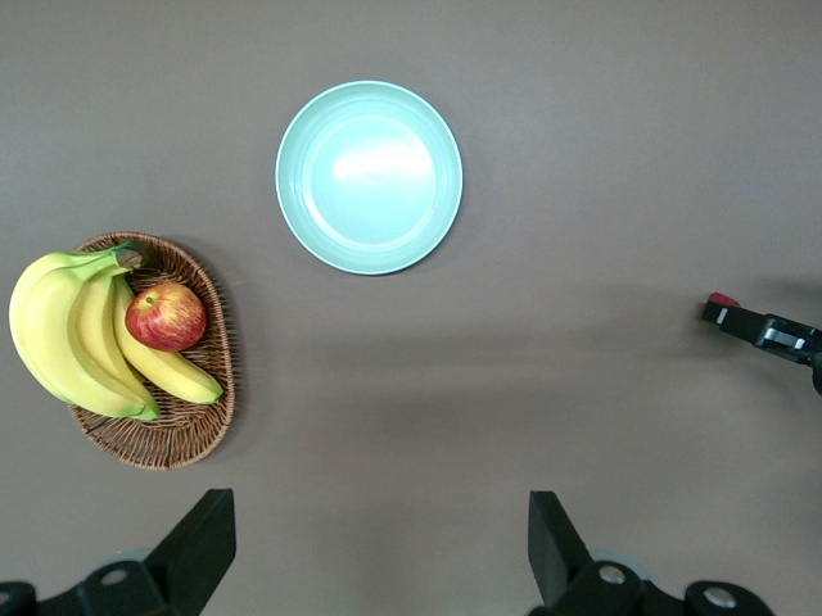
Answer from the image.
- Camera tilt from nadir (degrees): 10
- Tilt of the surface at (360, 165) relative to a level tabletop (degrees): 1
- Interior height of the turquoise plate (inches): 0.7
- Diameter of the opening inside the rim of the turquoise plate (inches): 7.3
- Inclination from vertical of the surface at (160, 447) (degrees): 62
